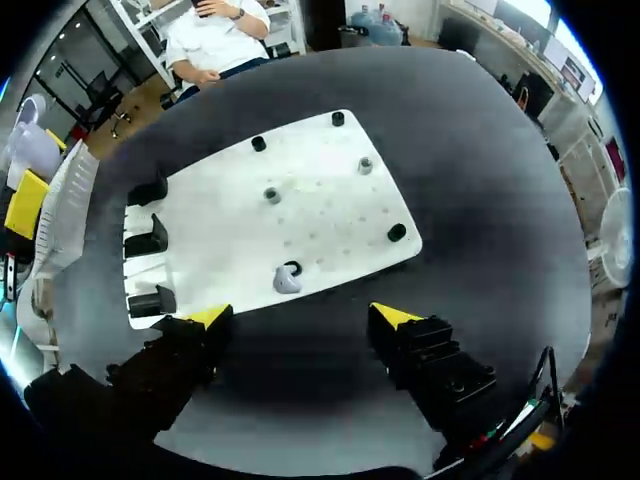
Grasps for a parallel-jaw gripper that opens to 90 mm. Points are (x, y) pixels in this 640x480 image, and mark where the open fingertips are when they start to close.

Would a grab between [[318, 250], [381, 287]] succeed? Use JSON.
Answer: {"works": false, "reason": "misses"}

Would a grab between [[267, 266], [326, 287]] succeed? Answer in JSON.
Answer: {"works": true}

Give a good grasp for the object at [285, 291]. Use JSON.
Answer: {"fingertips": [[251, 280], [339, 286]]}

